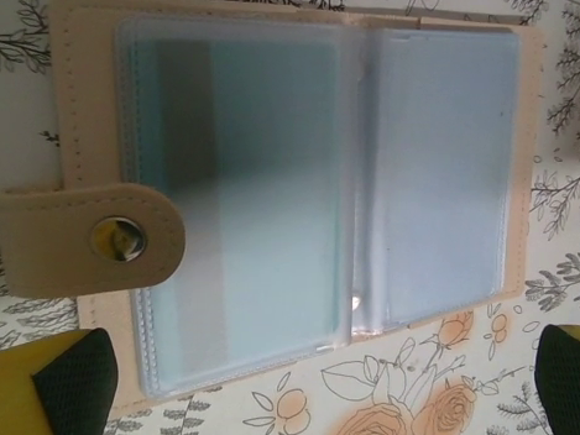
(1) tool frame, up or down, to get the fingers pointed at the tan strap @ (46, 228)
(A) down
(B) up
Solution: B
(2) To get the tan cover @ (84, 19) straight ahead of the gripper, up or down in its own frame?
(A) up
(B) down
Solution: A
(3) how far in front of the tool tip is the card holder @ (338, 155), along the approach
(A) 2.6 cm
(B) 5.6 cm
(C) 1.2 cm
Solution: B
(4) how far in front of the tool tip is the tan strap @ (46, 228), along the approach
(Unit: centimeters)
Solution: 0.7 cm.
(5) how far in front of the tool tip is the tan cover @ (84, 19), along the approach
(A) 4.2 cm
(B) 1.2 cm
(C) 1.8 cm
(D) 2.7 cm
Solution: A
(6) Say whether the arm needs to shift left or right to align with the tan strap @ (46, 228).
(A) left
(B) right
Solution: A
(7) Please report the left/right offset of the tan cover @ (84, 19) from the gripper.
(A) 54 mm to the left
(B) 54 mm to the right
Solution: A
